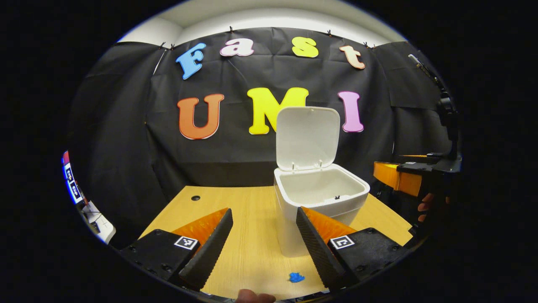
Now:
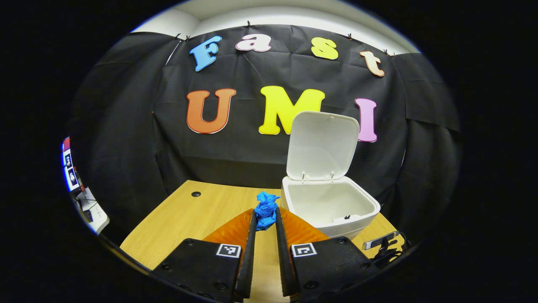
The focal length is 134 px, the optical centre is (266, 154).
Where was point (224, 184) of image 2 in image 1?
[221, 188]
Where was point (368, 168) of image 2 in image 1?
[360, 157]
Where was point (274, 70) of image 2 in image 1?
[258, 72]
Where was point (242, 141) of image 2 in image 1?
[234, 142]
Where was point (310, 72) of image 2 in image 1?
[292, 71]
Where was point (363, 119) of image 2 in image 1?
[347, 111]
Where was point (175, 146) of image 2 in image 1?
[170, 154]
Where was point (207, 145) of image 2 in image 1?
[201, 149]
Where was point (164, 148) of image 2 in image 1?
[160, 157]
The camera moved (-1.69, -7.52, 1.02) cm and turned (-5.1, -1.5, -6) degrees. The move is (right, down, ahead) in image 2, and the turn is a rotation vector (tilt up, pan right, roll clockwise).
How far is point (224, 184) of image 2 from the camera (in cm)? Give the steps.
In image 1: (221, 188)
Lens distortion: too large to triangulate
Depth by eye ≈ 78.4 cm
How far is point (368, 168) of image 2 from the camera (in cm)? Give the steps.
In image 1: (360, 157)
Lens distortion: too large to triangulate
Depth by eye ≈ 68.1 cm
